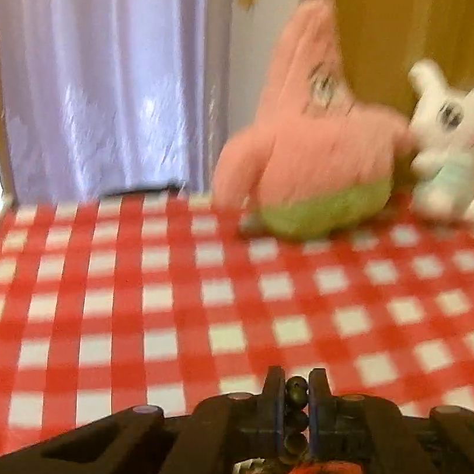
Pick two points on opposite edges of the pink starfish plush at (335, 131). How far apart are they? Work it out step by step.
Real span: about 15.2 cm
Endpoints: (261, 94), (394, 162)
Span in the image = sqrt((394 - 261)^2 + (162 - 94)^2) = 149 px
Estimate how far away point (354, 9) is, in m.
0.411
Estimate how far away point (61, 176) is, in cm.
126.5
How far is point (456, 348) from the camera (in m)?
0.358
